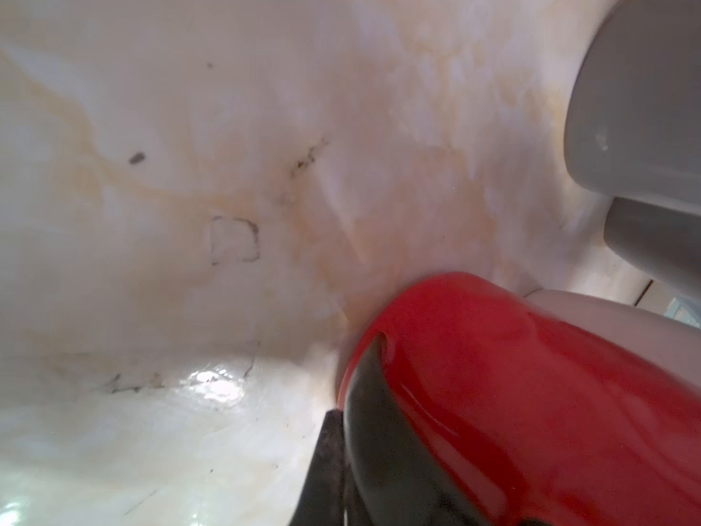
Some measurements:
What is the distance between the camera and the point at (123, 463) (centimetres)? approx. 8.5 cm
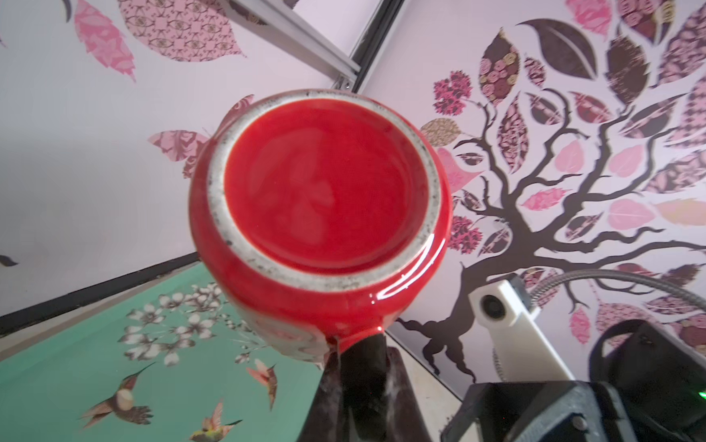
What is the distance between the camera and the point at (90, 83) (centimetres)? approx. 28.5 cm
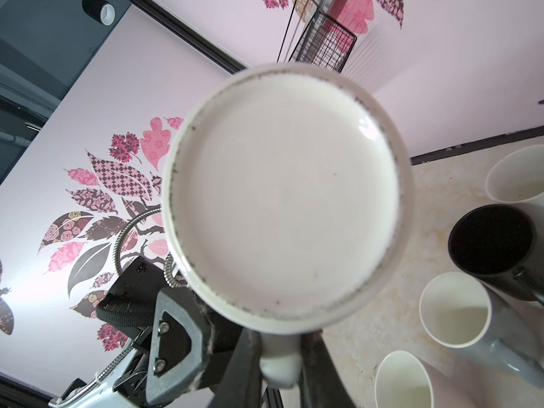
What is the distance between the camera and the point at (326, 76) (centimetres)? approx. 6.1 cm
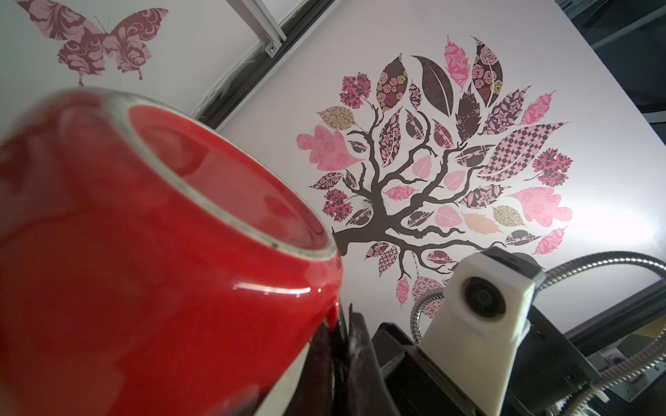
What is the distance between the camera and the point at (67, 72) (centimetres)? approx. 36.7 cm
